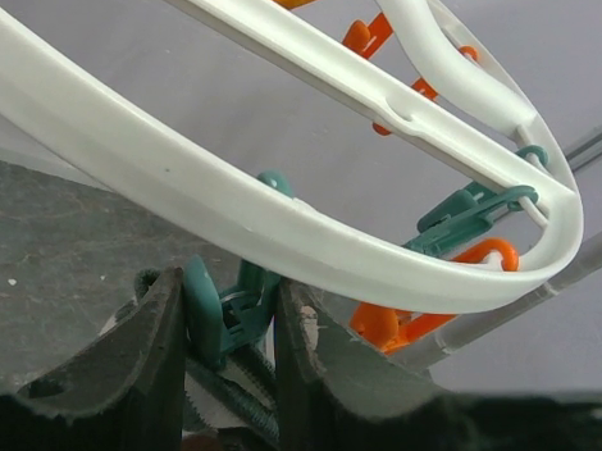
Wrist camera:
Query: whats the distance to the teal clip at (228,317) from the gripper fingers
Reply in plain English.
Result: Distance from the claw tips to the teal clip at (228,317) is estimated at 1.2 cm.
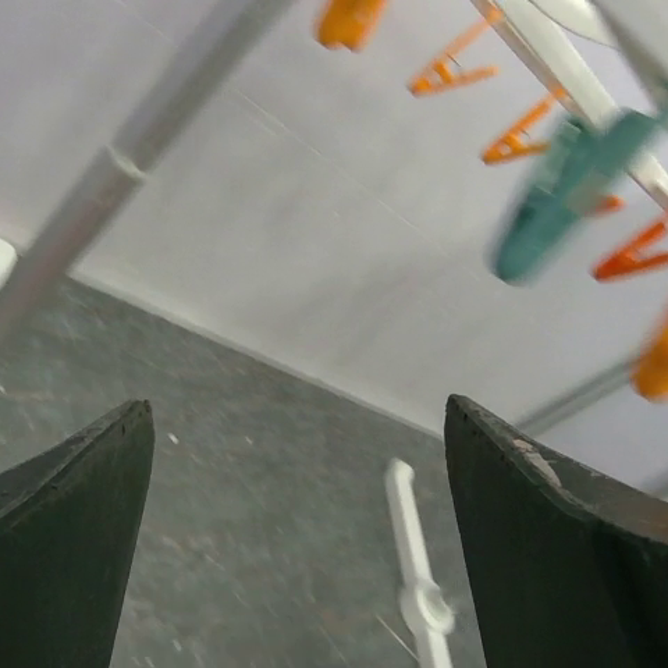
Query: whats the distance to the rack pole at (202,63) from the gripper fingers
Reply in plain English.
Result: Distance from the claw tips to the rack pole at (202,63) is estimated at 16.8 cm.
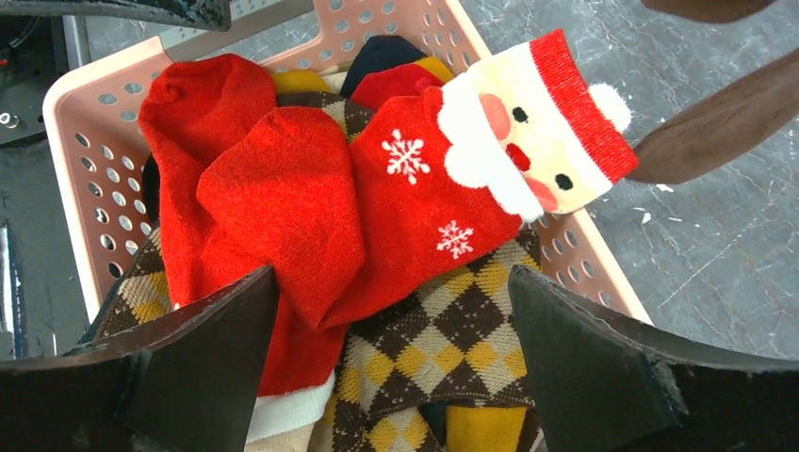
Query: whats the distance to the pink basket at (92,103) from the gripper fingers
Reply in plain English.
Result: Distance from the claw tips to the pink basket is estimated at 18.8 cm.
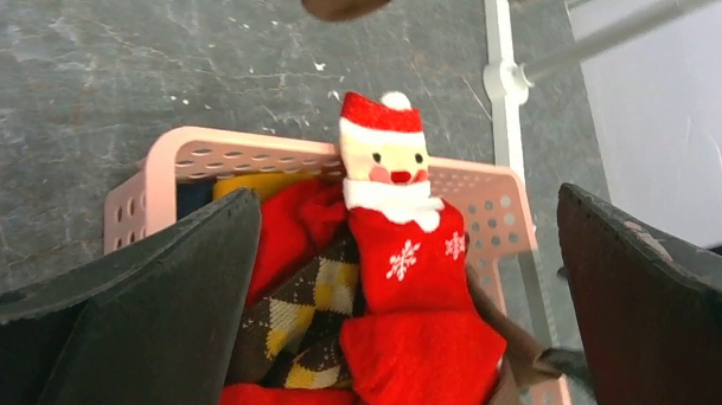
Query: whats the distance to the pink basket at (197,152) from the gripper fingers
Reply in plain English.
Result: Distance from the claw tips to the pink basket is estimated at 11.7 cm.
